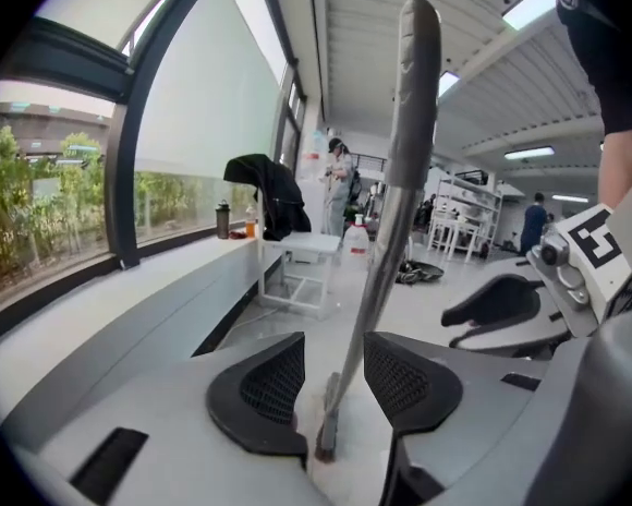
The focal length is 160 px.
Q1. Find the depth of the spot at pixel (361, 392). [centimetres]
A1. about 50 centimetres

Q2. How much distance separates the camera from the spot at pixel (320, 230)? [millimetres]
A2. about 1662 millimetres

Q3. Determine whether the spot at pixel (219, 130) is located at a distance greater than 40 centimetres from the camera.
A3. yep

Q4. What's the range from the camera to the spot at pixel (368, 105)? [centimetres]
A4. about 256 centimetres

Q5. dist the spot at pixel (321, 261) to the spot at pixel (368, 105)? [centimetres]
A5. about 332 centimetres

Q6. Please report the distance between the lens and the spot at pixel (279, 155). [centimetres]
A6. about 184 centimetres

